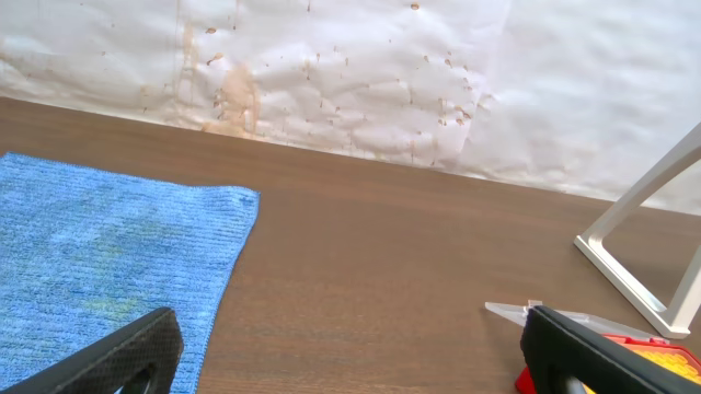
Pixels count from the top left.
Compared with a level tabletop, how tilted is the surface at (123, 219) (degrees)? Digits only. 1
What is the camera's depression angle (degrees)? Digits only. 29
